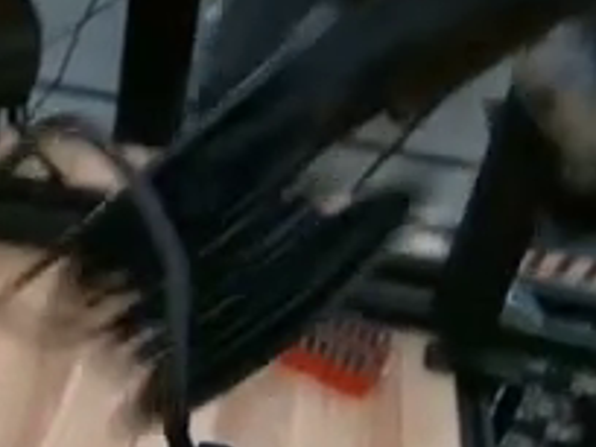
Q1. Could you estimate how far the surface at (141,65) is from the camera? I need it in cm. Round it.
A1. 104 centimeters

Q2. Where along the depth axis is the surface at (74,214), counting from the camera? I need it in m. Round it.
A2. 0.67 meters

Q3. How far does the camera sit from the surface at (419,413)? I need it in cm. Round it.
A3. 59 centimeters

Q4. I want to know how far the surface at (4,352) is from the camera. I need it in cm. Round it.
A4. 55 centimeters

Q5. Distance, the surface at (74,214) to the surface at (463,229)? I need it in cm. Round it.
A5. 26 centimeters

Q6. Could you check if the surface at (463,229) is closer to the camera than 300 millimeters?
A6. No

